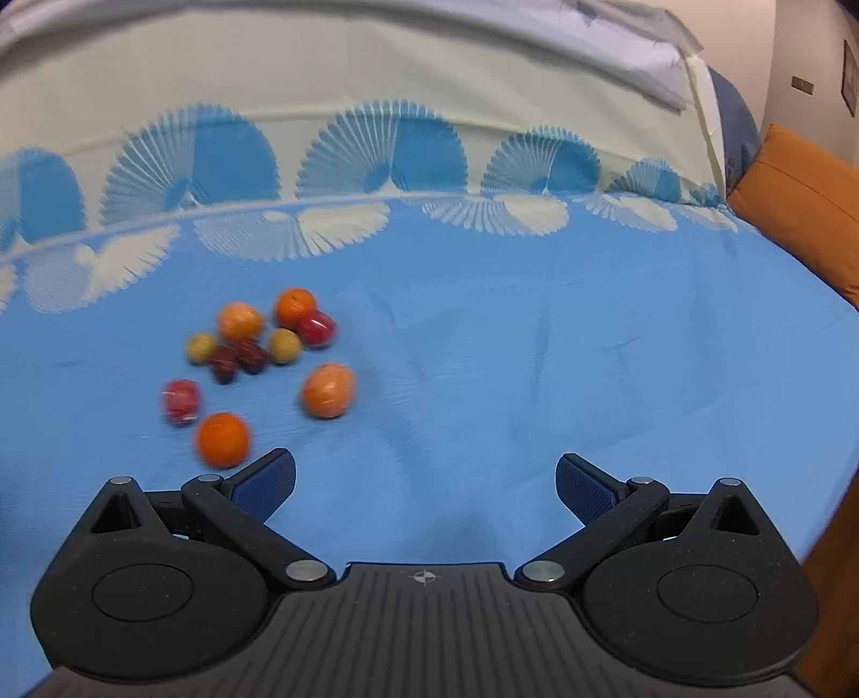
If the pale orange fruit located at (329,391) tows the wrapped red apple behind it, which way is the pair heading in the image, left or right?
right

To push the wrapped red apple off the farther of the photo's left and right edges, which side of it do I poke, left or right?
left

